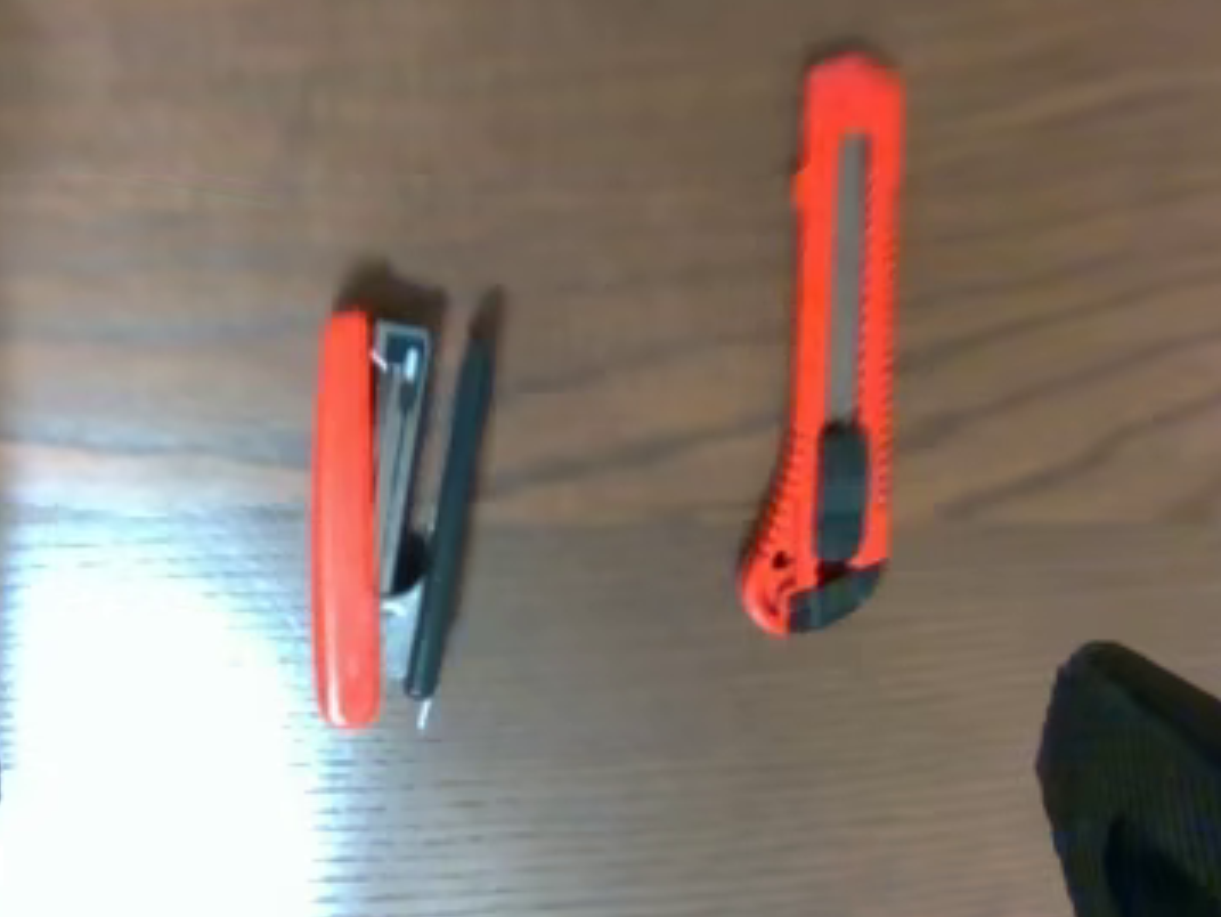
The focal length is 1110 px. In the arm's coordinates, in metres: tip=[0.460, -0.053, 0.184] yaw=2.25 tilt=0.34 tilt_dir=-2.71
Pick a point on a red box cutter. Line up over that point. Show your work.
Red box cutter: at (819, 545)
Spot straight below the gripper: (426, 419)
Gap right in the image ≈ 0.101 m
Gap up in the image ≈ -0.035 m
Image right, in the arm's axes = (cos(yaw), sin(yaw)) = (cos(2.25), sin(2.25)) = (-0.628, 0.778)
Image up, in the arm's axes = (-sin(yaw), cos(yaw)) = (-0.778, -0.628)
Move = gap right × image right + gap up × image up = 0.101 × (-0.628, 0.778) + (-0.035) × (-0.778, -0.628) = (-0.036, 0.101) m
New position = tip + move = (0.460, -0.053) + (-0.036, 0.101) = (0.424, 0.048) m
Distance to move = √((-0.036)² + 0.101²) = 0.107 m
Lined up already (within 0.02 m)? 0.107 ≥ 0.02, so no
